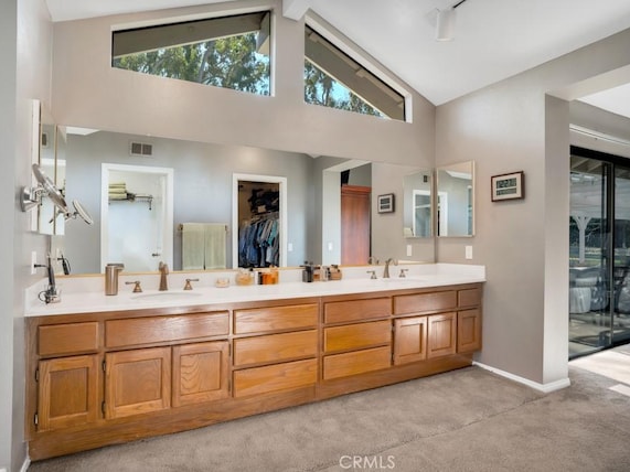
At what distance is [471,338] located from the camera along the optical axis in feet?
11.3

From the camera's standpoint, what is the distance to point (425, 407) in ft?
8.73

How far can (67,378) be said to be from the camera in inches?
77.1

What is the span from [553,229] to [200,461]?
3.00m

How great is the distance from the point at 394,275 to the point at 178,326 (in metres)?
2.19

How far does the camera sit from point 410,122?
3.79 m

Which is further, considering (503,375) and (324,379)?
(503,375)

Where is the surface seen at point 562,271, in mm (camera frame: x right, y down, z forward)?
(2032, 296, 3082)

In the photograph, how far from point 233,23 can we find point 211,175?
1.27 m

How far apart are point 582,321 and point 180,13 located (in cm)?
470

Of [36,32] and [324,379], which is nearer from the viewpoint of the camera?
[36,32]

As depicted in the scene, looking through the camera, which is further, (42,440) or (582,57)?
(582,57)

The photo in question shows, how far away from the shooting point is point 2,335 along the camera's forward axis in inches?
66.7

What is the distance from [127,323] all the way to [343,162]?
222 cm

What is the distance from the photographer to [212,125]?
2.85m

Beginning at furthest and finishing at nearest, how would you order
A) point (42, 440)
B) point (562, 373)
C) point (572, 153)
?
point (572, 153), point (562, 373), point (42, 440)

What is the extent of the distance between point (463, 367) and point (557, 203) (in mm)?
1662

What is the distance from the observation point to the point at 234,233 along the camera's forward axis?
9.56 feet

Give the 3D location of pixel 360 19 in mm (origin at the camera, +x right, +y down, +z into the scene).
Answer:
(379, -1818, 3135)

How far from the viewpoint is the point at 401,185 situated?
3.77 m

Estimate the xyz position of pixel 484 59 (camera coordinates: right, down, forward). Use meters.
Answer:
(1.42, -1.48, 3.13)

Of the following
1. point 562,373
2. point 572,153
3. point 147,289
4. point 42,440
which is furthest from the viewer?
point 572,153

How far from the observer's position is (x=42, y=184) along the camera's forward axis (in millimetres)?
1917
